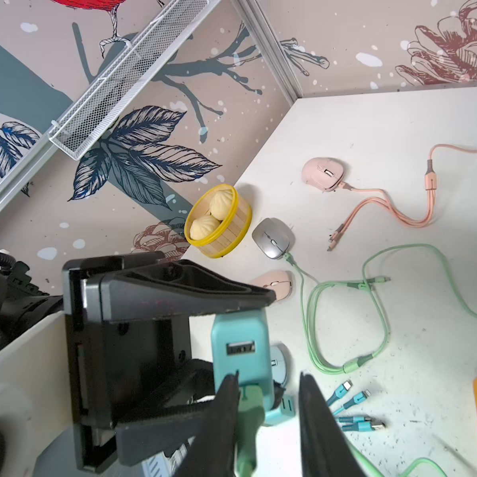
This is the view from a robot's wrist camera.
> How wide should I open the fingers to get around the grey mouse at x=271, y=238?
A) 6 centimeters B) 4 centimeters
A
> Depth to the dumpling basket at x=233, y=231, please.
A) 38 centimeters B) 60 centimeters C) 97 centimeters
B
> I want to know how far the green lead at x=301, y=272 is from the camera.
A) 48 centimeters B) 27 centimeters
A
